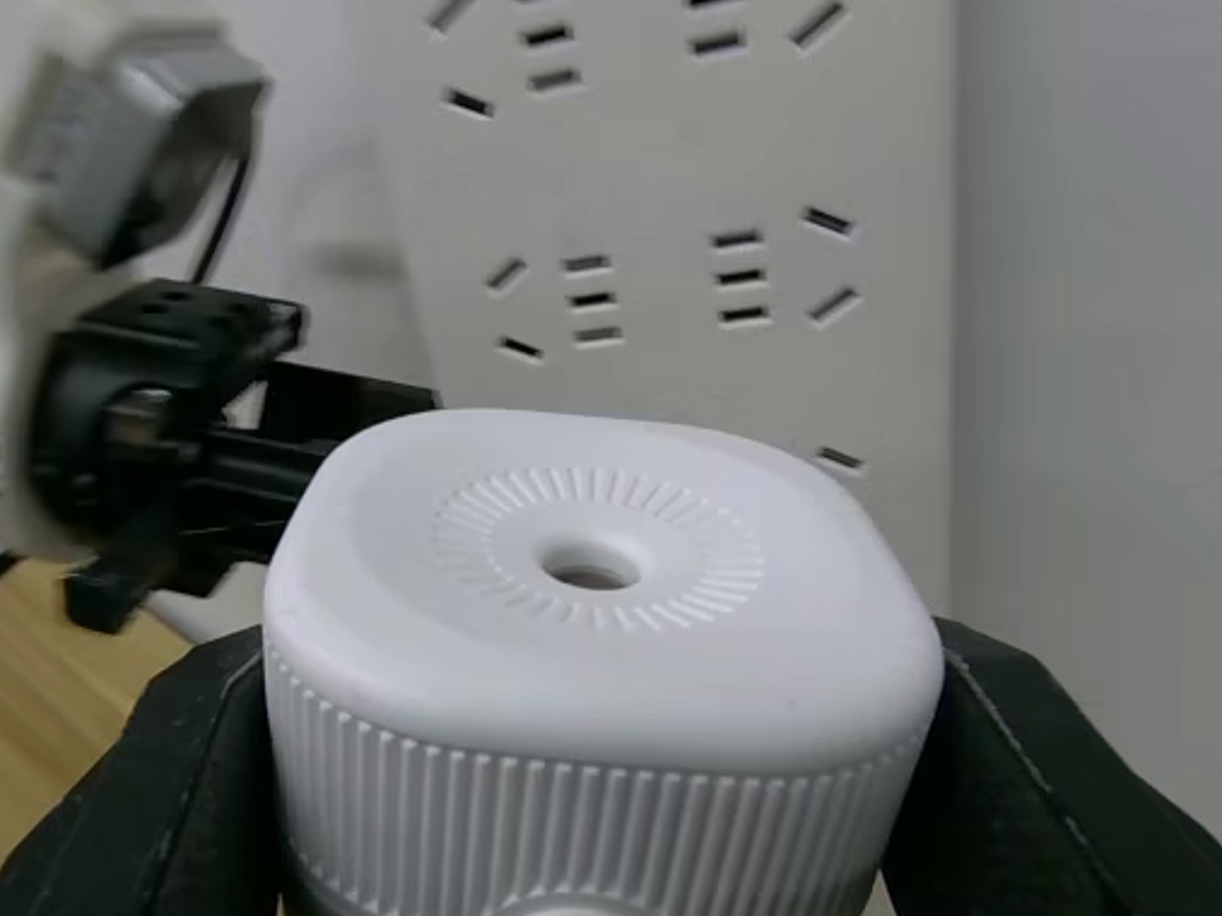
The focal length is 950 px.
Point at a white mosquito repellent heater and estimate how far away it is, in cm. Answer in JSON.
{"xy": [594, 690], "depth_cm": 6.6}
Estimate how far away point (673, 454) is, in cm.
10.4
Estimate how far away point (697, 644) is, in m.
0.07
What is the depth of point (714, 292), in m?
0.15
